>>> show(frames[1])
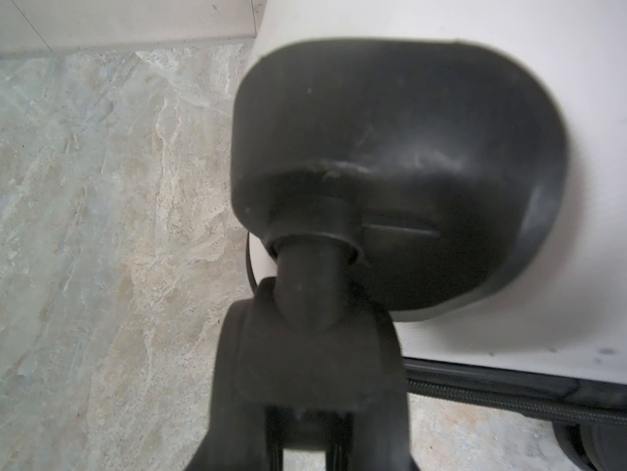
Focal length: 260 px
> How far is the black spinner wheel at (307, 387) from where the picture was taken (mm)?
48
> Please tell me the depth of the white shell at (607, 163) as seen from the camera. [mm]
56
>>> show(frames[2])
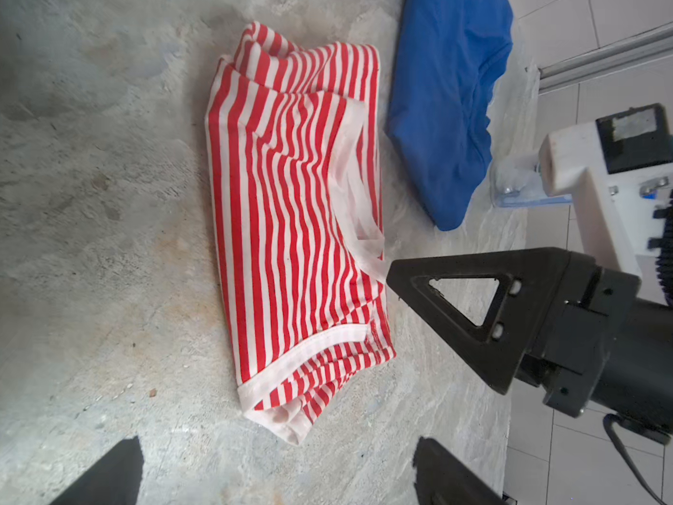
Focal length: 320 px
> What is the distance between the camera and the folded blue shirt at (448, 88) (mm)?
334
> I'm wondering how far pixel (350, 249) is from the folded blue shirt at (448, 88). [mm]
192
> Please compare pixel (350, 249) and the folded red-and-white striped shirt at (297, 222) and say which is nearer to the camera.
folded red-and-white striped shirt at (297, 222)
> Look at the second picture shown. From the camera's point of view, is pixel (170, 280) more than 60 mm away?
Yes
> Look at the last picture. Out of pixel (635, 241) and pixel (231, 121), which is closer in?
pixel (231, 121)
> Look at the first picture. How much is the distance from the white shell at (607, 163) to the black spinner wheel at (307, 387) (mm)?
72
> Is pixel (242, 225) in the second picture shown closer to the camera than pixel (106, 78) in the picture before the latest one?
Yes
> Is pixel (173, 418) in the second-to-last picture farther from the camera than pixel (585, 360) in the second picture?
Yes
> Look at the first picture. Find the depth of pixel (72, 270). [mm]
241
